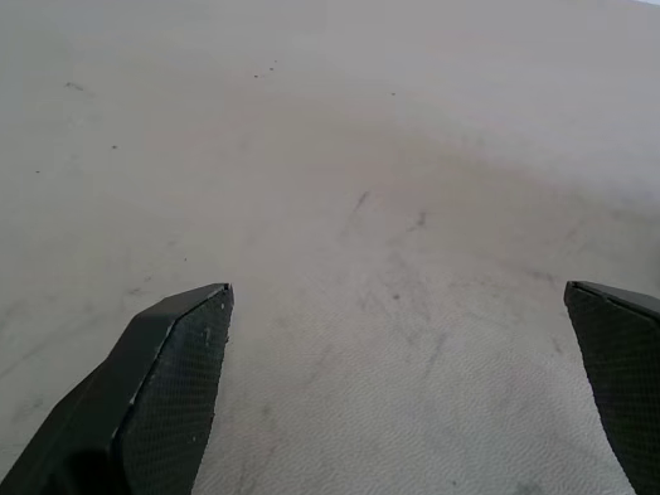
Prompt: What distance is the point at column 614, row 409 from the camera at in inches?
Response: The depth is 3.2 inches.

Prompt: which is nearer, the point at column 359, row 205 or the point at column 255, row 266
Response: The point at column 255, row 266 is nearer the lens.

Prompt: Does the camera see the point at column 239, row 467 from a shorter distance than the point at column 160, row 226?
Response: yes

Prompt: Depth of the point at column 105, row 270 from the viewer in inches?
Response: Its depth is about 5.1 inches.

